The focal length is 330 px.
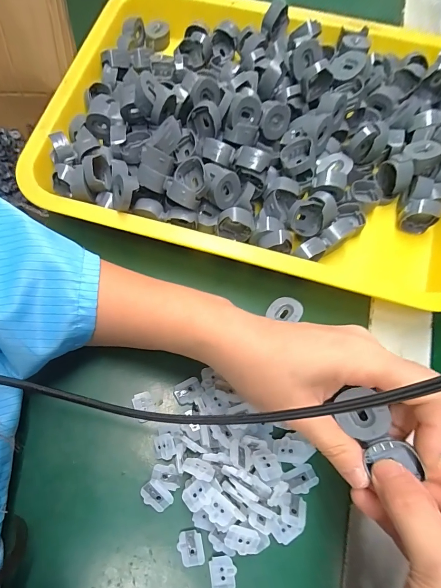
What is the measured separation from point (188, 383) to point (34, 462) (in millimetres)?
129

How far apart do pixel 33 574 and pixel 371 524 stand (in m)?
0.230

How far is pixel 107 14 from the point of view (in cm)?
40.0

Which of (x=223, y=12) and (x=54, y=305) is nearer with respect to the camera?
(x=54, y=305)

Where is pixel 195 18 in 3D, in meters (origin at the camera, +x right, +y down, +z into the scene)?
(-0.036, -0.275, 0.428)

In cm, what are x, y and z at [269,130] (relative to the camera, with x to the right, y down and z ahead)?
(3.7, -13.3, 34.6)

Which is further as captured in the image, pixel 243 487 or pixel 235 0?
pixel 235 0

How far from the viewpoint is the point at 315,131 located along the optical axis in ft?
1.068

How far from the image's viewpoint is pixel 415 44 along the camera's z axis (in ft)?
1.385

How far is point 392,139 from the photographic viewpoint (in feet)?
1.191

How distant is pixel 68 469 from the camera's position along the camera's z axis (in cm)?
20.3

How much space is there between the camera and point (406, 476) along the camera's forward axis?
166mm

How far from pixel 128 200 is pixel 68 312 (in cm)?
11.6

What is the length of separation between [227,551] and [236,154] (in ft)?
0.985

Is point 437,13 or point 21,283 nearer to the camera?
point 21,283

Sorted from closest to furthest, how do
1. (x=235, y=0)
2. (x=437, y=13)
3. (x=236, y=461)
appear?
(x=236, y=461)
(x=235, y=0)
(x=437, y=13)

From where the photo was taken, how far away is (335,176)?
32.8cm

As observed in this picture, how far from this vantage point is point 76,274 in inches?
8.17

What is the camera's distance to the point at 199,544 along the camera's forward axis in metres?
0.191

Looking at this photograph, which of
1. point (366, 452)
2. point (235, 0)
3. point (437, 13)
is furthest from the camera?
point (437, 13)

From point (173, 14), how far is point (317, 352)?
417 mm

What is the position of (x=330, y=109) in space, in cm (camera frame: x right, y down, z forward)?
(8.2, -13.9, 33.5)
